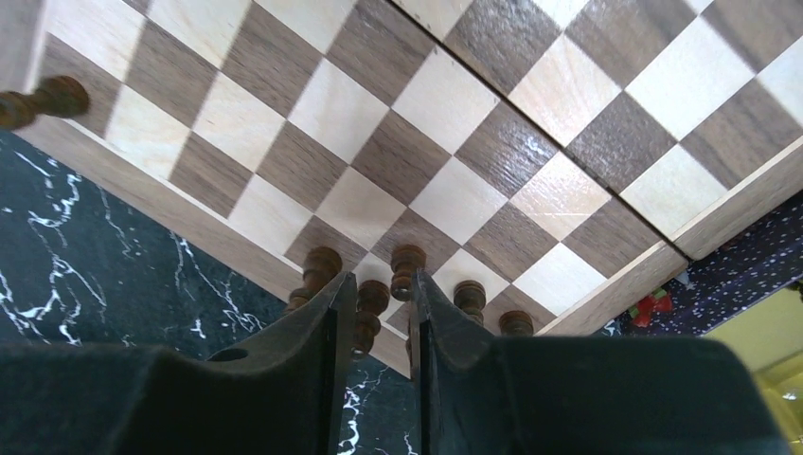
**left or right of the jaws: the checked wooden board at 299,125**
Left for the checked wooden board at 299,125.

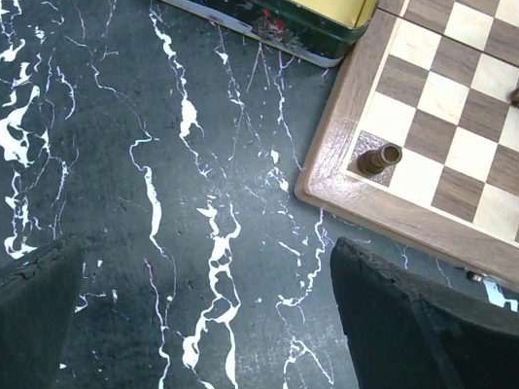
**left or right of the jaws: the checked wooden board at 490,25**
Right for the checked wooden board at 490,25.

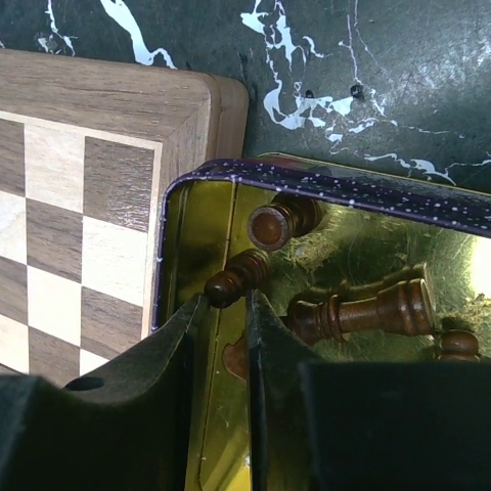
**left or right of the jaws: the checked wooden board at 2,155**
Left for the checked wooden board at 2,155.

